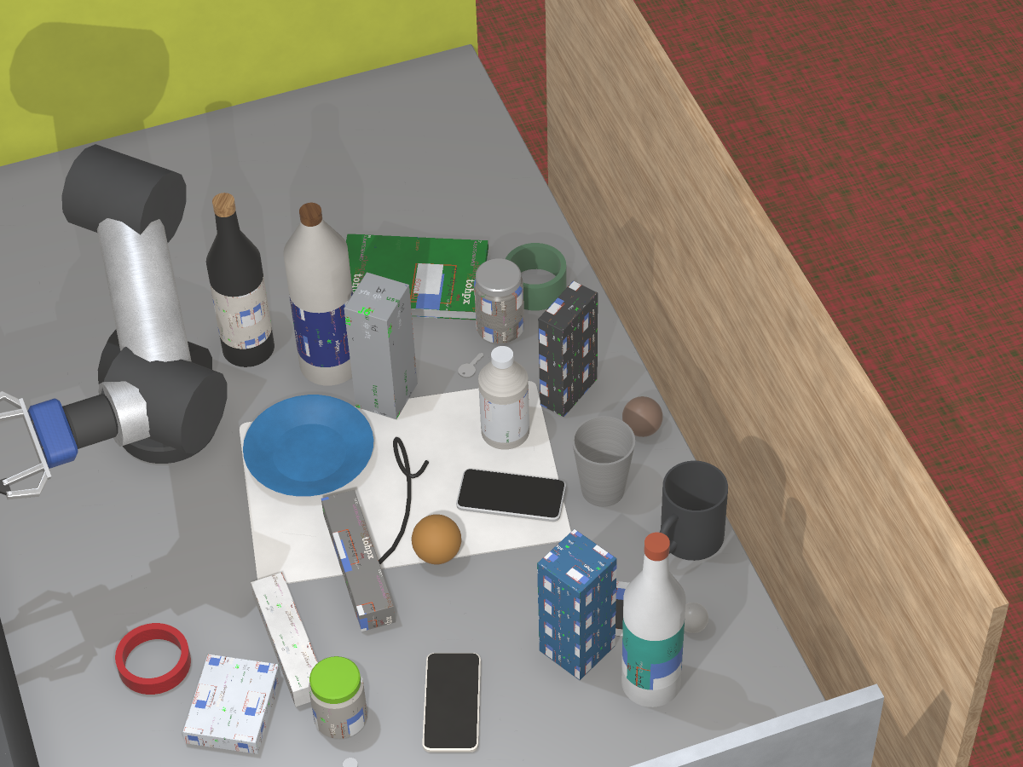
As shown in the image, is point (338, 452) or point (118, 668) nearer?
point (118, 668)

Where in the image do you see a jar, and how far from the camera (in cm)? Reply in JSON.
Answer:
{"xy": [499, 301], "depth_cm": 318.6}

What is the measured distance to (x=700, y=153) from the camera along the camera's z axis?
316.1 cm

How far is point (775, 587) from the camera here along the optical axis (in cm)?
340.0

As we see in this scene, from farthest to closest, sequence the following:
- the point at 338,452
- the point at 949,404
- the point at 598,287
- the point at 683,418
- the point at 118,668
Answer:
the point at 949,404
the point at 683,418
the point at 598,287
the point at 338,452
the point at 118,668

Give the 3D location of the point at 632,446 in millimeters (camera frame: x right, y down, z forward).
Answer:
(162, 84, 2994)

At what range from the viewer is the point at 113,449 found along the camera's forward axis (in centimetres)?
315.1

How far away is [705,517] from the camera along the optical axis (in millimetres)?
2933

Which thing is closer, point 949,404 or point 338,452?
point 338,452

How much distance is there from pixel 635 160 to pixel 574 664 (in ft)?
3.062

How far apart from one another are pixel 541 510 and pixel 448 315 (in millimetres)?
389

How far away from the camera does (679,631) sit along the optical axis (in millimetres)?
2752

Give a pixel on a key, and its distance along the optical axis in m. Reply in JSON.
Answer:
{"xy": [470, 367], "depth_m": 3.229}

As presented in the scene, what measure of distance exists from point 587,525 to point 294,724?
489mm

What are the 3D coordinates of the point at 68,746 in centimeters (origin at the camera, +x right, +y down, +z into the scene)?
(-56.0, 45.8, 284.0)

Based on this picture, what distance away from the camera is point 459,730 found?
9.288 feet

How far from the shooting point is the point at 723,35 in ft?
15.540

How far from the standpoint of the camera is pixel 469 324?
3.288 metres

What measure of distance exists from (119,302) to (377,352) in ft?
1.384
